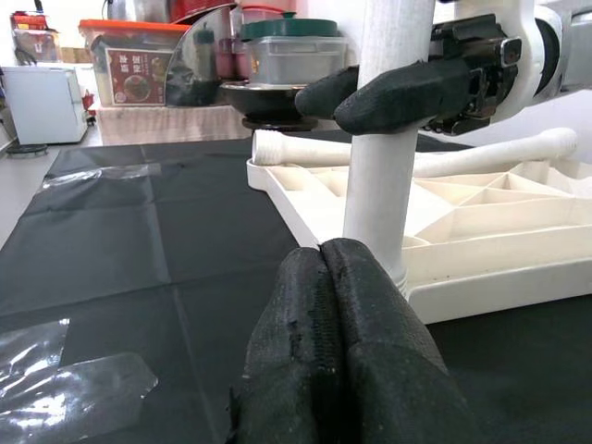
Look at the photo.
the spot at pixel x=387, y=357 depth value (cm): 6
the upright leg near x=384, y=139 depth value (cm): 19
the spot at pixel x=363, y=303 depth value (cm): 7
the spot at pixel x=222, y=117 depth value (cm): 127
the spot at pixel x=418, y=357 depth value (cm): 6
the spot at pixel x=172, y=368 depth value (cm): 23
